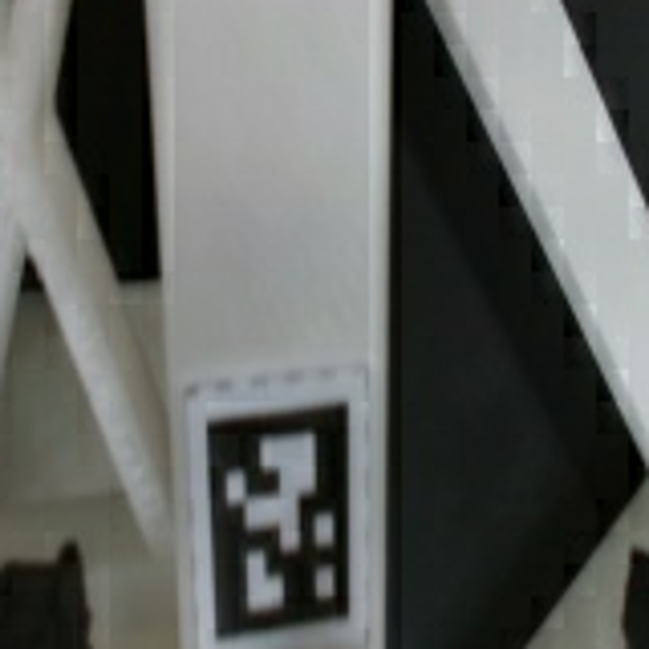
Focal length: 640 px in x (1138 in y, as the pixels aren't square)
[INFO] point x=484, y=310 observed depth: 20.3 cm
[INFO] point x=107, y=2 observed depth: 16.5 cm
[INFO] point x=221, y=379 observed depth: 8.5 cm
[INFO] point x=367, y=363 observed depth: 8.7 cm
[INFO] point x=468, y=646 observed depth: 23.1 cm
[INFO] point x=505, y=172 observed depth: 19.3 cm
